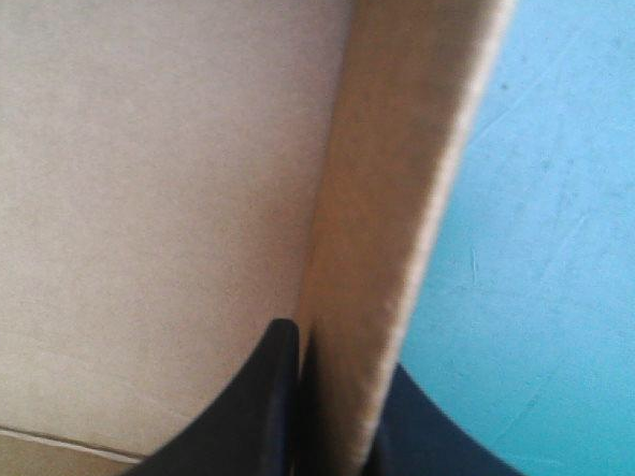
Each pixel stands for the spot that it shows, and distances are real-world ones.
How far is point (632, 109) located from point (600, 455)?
4.65 inches

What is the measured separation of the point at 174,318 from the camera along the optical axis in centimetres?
18.4

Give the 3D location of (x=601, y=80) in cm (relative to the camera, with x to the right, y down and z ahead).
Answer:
(8.3, -4.6, 15.6)

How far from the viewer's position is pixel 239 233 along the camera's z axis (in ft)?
0.572

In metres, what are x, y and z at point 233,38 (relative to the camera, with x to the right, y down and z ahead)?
(-0.025, -0.060, 0.158)

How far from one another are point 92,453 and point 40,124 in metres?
0.119

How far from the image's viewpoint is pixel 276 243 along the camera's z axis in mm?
174

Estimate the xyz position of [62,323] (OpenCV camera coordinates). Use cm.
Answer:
(-8.8, 3.0, 18.7)

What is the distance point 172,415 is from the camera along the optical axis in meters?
0.194

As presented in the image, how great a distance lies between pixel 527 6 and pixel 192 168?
0.363ft

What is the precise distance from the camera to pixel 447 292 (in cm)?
17.6

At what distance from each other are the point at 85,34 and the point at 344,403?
5.35 inches

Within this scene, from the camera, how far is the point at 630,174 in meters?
0.163

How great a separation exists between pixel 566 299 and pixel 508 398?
0.130ft

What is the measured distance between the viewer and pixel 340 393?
0.093 meters

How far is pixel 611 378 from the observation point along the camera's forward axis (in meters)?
0.181

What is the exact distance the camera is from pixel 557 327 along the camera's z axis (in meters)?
0.177

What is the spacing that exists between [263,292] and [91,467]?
9.1cm
